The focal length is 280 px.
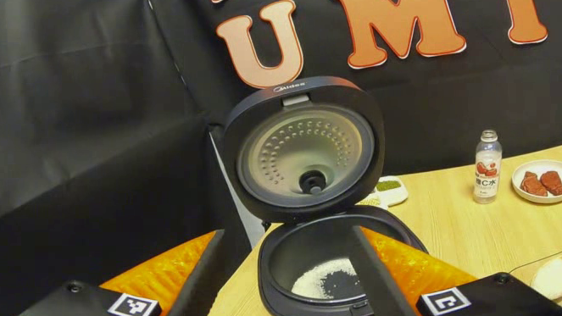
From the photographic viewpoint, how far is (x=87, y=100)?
626 millimetres

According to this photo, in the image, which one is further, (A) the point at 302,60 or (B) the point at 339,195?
(A) the point at 302,60

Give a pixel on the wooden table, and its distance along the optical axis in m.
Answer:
[474, 227], 0.442 m

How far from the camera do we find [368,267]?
11.7cm

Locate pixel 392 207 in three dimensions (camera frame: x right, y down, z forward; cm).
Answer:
(27.4, 14.6, 62.9)

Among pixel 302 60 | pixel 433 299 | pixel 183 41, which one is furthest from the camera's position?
pixel 183 41

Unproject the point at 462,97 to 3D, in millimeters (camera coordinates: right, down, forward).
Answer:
(517, -173, 627)

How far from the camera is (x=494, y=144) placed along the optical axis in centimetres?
44.5

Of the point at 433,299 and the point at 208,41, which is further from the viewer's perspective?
the point at 208,41

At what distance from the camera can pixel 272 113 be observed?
0.316 metres

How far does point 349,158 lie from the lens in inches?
15.38

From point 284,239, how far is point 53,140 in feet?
2.028

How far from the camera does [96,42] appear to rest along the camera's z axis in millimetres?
666

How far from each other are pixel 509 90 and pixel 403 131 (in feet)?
1.201

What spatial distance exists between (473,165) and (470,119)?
0.512ft

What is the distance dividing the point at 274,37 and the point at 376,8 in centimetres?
34.3

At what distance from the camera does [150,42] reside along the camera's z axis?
2.917 feet

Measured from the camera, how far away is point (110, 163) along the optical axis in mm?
661
